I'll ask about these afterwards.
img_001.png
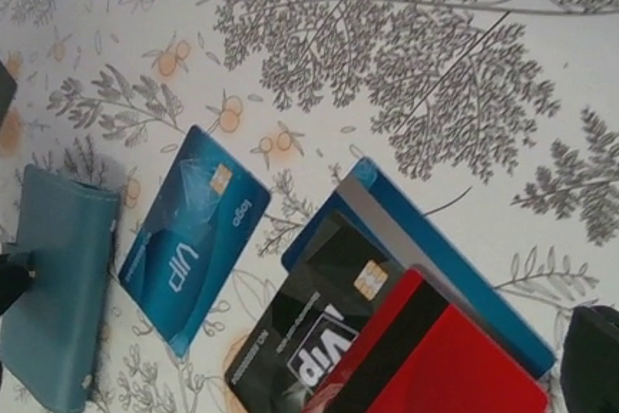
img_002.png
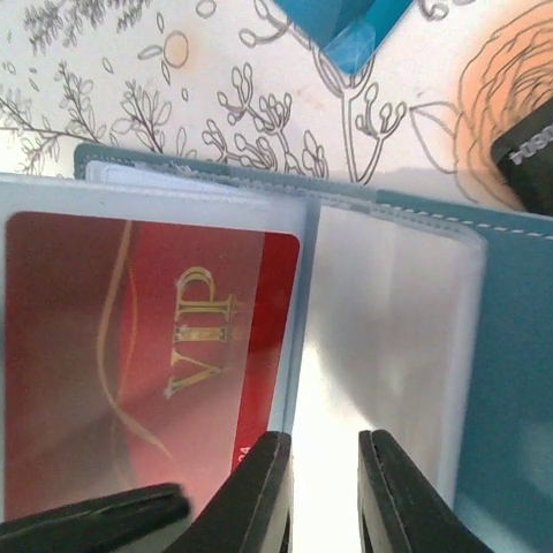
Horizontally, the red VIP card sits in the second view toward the left.
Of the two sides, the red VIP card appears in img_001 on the right.
